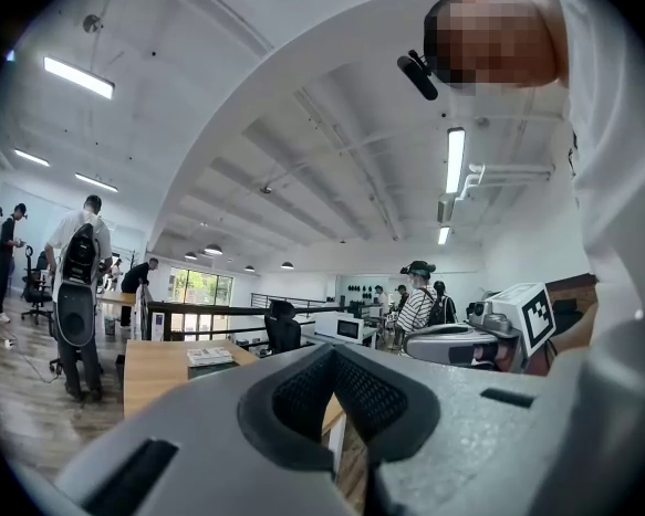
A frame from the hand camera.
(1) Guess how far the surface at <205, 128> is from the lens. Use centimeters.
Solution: 79.6 centimeters
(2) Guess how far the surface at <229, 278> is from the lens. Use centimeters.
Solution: 636.5 centimeters
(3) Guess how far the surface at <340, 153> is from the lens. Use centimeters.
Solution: 239.2 centimeters
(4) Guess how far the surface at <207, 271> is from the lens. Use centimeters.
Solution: 591.9 centimeters
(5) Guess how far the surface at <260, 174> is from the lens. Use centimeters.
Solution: 347.3 centimeters
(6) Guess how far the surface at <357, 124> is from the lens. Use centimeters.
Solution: 195.7 centimeters
